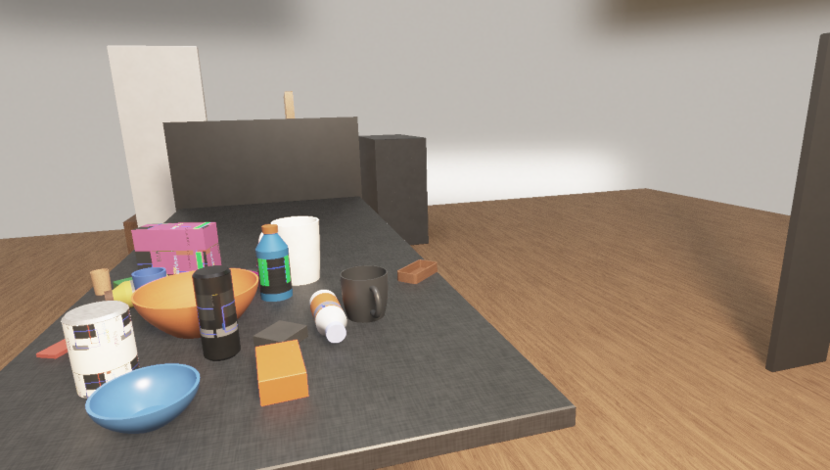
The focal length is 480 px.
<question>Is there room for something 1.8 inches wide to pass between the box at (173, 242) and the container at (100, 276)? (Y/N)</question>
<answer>Y</answer>
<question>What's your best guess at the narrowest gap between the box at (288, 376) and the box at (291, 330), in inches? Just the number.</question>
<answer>1.2</answer>
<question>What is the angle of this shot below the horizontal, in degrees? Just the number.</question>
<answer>14</answer>
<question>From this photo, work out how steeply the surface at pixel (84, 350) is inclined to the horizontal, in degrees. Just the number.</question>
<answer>90</answer>
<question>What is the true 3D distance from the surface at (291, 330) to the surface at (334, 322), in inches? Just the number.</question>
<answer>3.0</answer>
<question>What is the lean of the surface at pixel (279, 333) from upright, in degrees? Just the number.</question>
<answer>90</answer>
